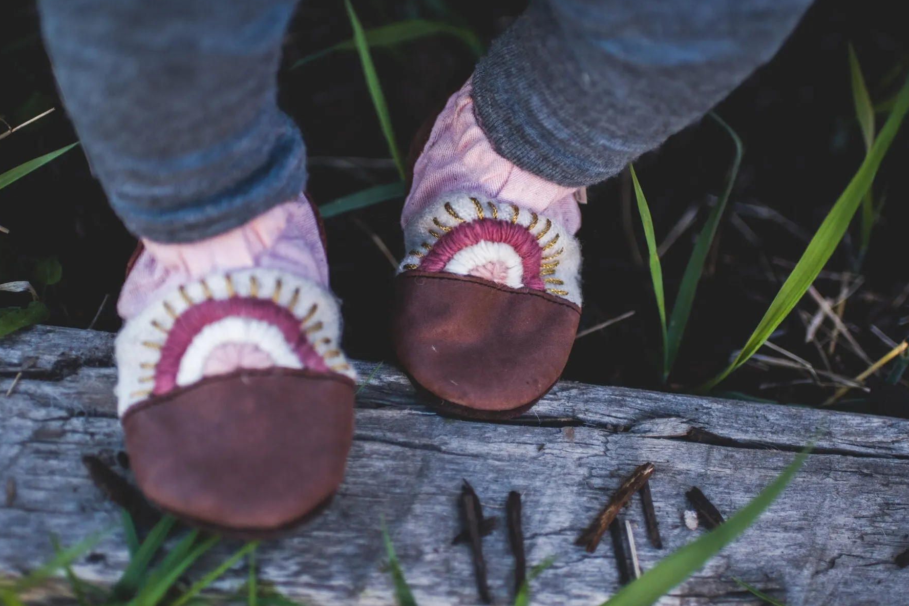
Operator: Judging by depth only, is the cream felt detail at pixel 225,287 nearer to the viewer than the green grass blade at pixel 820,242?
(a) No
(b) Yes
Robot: b
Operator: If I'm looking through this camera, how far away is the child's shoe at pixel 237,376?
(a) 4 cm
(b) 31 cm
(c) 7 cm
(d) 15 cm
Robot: b
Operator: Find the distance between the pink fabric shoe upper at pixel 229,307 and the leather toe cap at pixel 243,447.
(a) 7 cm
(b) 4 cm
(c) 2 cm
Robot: b
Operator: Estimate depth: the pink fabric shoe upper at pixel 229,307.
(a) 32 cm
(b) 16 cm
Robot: a
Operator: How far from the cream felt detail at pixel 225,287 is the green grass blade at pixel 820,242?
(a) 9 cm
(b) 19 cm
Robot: b
